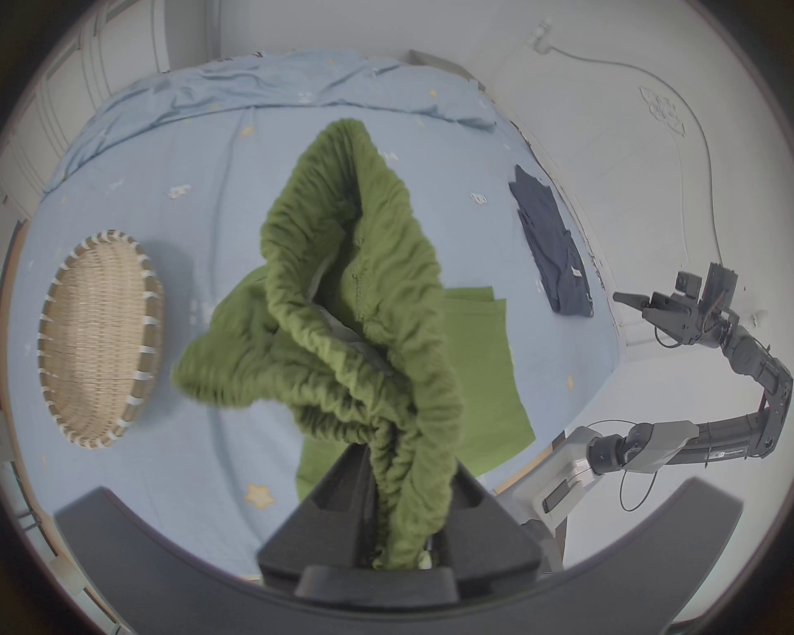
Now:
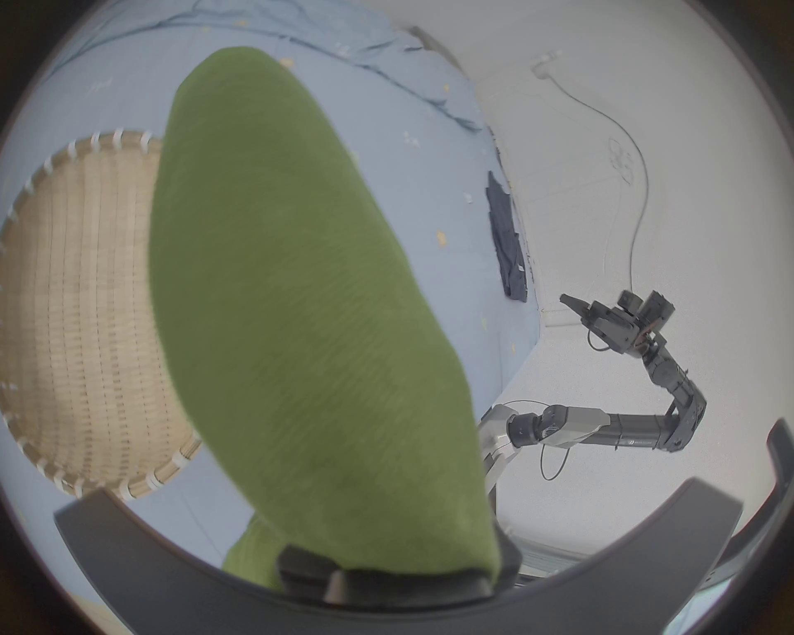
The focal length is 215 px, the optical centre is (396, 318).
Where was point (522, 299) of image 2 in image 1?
[584, 313]
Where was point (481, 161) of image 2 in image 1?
[504, 157]
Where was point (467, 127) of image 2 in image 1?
[476, 127]
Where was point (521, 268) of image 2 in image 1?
[578, 272]
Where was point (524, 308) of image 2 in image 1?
[589, 325]
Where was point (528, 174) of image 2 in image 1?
[568, 158]
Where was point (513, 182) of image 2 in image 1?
[555, 171]
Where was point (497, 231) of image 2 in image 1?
[532, 231]
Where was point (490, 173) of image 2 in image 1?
[517, 167]
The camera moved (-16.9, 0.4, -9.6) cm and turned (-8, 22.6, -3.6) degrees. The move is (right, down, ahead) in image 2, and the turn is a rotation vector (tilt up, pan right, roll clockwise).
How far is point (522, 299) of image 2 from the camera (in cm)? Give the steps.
In image 1: (584, 313)
Lens distortion: too large to triangulate
Depth by eye ≈ 72.0 cm
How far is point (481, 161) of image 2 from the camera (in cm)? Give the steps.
In image 1: (504, 157)
Lens distortion: too large to triangulate
Depth by eye ≈ 67.5 cm
